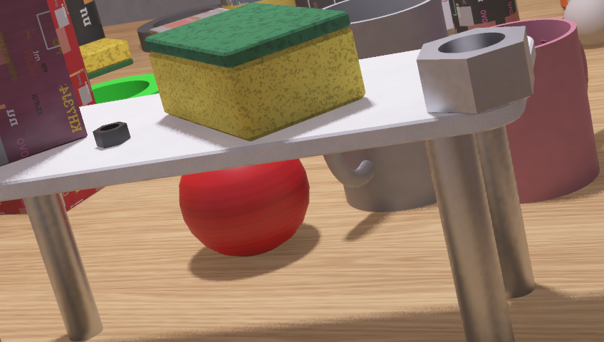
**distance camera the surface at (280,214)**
Approximately 62.0cm

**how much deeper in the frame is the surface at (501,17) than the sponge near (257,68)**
Approximately 35.8cm

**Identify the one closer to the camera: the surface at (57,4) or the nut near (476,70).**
The nut near (476,70)

